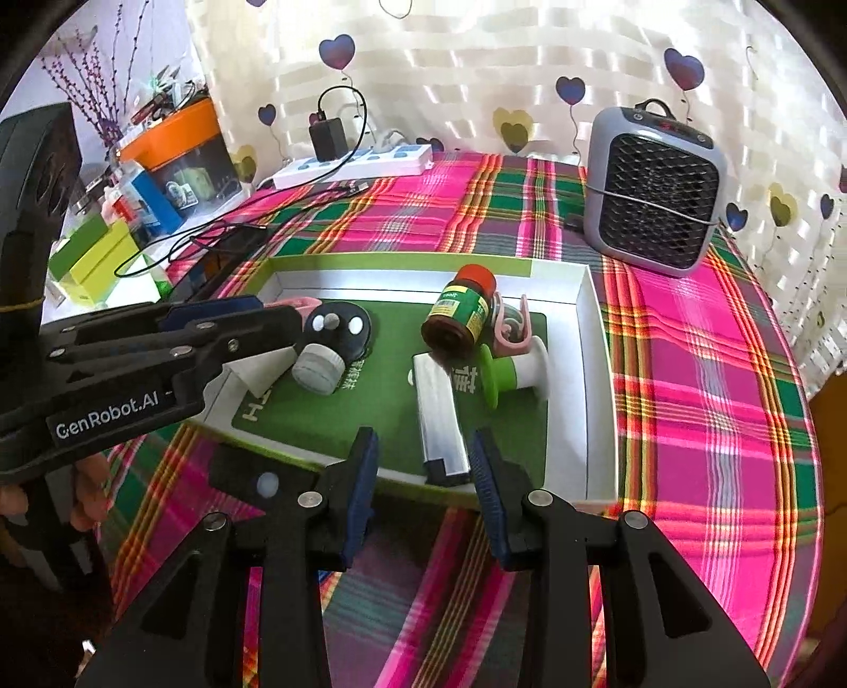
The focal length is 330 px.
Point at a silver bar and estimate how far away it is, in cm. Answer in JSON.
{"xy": [445, 454], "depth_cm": 14.5}
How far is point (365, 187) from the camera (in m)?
0.367
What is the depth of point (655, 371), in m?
0.166
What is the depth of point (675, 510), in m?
0.115
